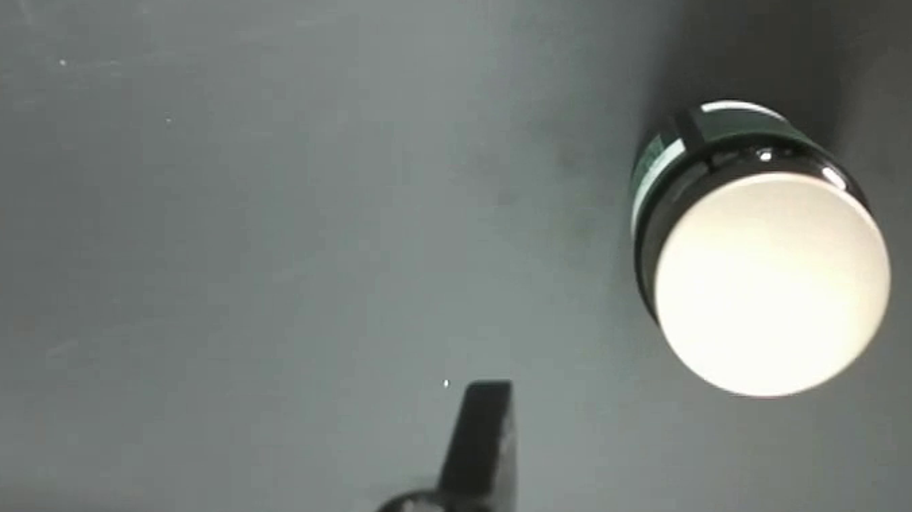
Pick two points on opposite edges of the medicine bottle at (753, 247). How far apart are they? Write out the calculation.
Actual size ≈ 5.5 cm
Opposite edges: (642, 299), (864, 197)
Apparent size = √((864 - 642)² + (299 - 197)²) = 244 px
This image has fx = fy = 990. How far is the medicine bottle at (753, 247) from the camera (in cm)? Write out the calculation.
Distance = focal length × actual size / apparent size = 990 × 5.5 / 244 = 22.3 cm
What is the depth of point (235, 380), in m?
0.368
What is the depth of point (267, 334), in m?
0.362
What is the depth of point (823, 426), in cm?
37.0
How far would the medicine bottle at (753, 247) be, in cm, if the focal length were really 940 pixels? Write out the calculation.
Distance = focal length × actual size / apparent size = 940 × 5.5 / 244 = 21.2 cm
